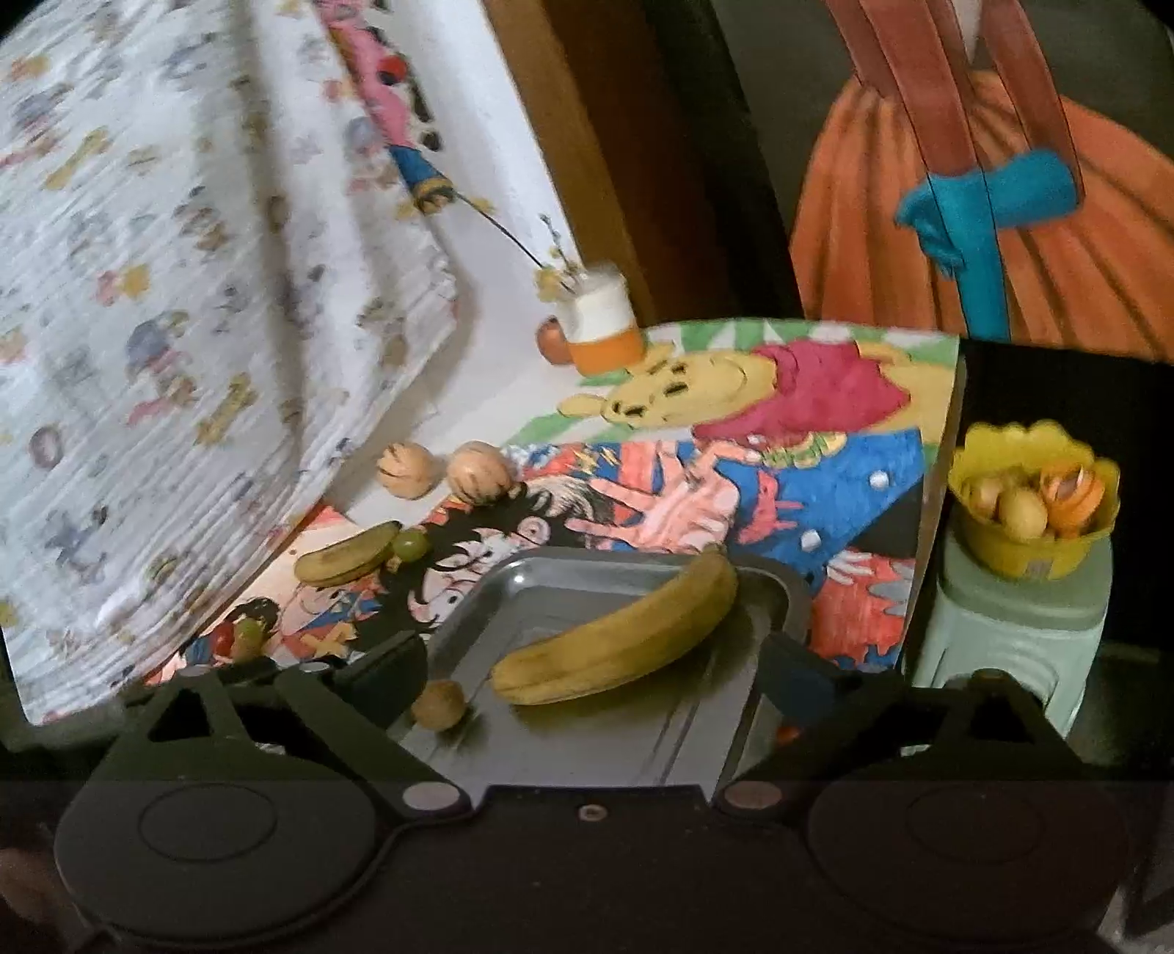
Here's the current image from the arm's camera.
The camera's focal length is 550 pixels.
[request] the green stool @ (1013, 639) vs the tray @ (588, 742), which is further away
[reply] green stool
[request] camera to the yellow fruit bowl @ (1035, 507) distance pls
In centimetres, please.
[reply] 42
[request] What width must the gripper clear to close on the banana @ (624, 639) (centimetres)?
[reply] 3
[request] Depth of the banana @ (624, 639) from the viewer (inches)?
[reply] 9
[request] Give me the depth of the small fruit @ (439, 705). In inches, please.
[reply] 10
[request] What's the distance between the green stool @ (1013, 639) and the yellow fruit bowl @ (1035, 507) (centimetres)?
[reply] 15
